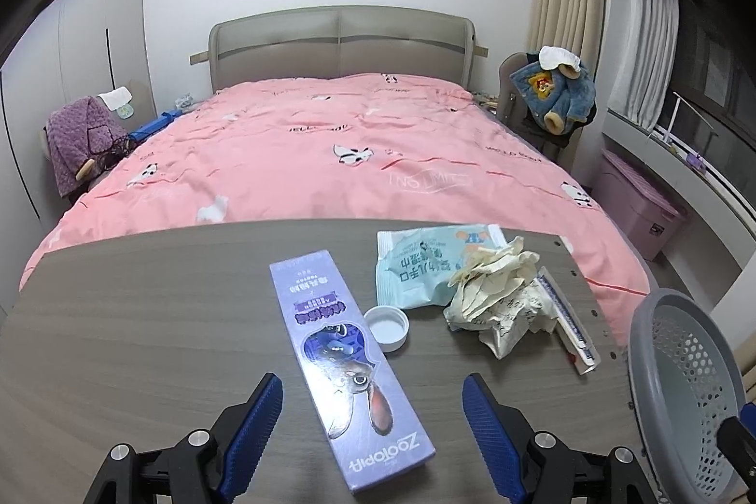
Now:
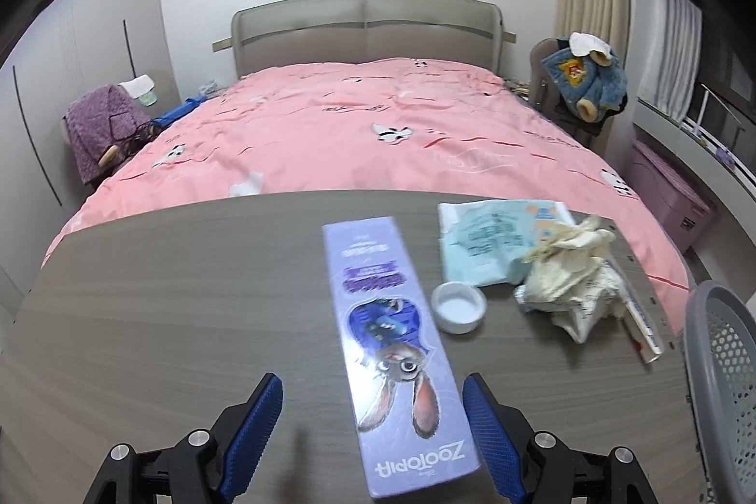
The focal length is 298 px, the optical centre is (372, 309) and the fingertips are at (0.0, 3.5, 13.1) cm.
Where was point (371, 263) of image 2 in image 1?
[316, 296]
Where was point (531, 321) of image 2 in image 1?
[458, 339]
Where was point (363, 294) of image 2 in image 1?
[313, 324]
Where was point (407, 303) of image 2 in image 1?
[350, 327]
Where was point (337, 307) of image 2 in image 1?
[291, 337]
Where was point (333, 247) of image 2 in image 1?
[281, 284]
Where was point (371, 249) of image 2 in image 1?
[314, 282]
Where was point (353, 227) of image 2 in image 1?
[295, 264]
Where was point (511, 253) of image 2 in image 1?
[438, 277]
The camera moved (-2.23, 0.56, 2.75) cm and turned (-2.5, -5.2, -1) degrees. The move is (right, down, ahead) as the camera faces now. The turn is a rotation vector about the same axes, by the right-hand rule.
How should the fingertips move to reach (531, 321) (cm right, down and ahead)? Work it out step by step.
In image 1: (458, 339)
Lens distortion: too large to triangulate
Depth ≈ 16.7 cm
Right of the camera ≈ 9.9 cm
Down from the camera ≈ 0.7 cm
From the fingertips = (right, down, depth) - fingertips = (9.9, 0.7, 16.7) - (0.0, 3.5, 13.1) = (9.9, -2.8, 3.6) cm
Is that point where the fingertips would close? no
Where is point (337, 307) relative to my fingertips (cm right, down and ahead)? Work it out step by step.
In image 1: (291, 337)
Lens distortion: too large to triangulate
Depth ≈ 13.8 cm
Right of the camera = (x - centre x) × depth / focal length = (337 - 372) × 13.8 / 298 = -1.6 cm
Down from the camera = (y - centre y) × depth / focal length = (307 - 309) × 13.8 / 298 = -0.1 cm
From the fingertips = (right, down, depth) - fingertips = (-1.6, -0.1, 13.8) - (0.0, 3.5, 13.1) = (-1.6, -3.6, 0.7) cm
Is that point where the fingertips would close? no
